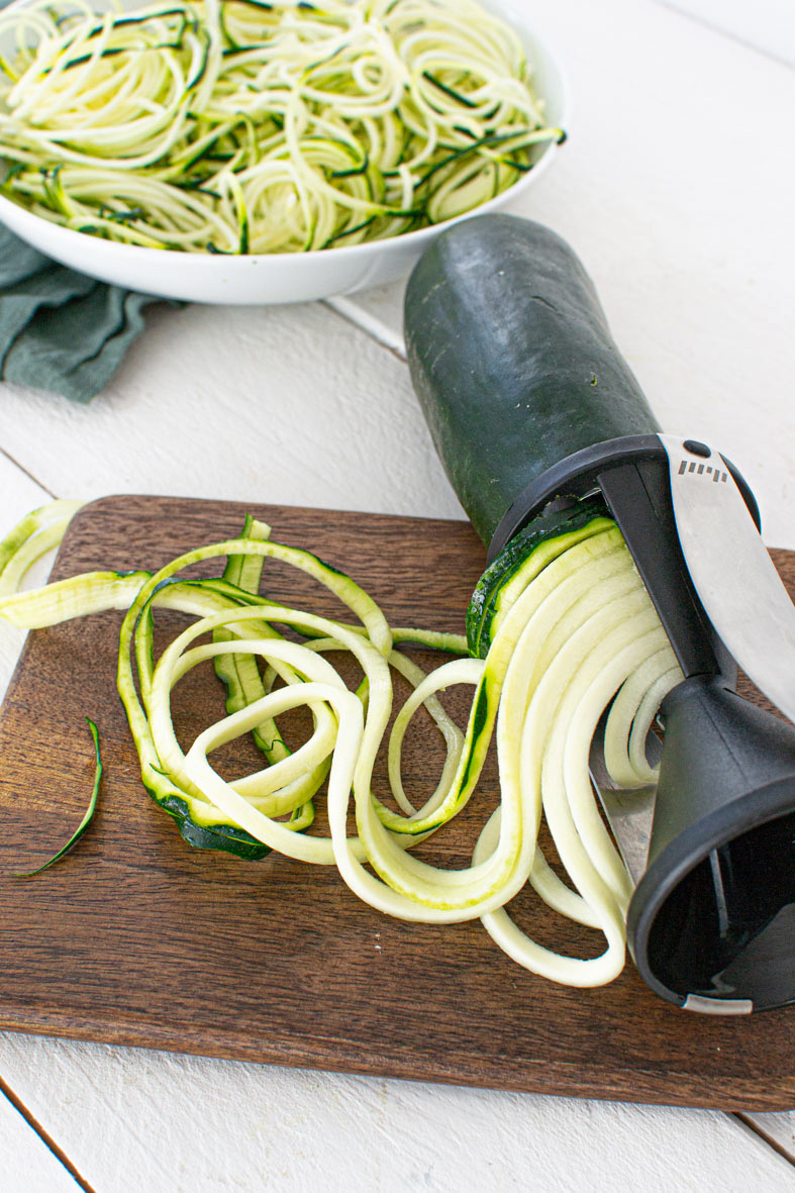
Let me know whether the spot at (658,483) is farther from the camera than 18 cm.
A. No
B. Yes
B
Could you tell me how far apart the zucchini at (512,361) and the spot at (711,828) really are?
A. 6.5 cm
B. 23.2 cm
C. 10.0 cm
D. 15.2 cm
D
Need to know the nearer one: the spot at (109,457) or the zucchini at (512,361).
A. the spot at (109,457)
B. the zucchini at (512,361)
B
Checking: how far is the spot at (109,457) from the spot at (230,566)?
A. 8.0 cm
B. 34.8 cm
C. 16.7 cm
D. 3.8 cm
A
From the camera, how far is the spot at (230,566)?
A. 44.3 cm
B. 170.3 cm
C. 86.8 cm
A
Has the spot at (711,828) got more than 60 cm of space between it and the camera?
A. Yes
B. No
B
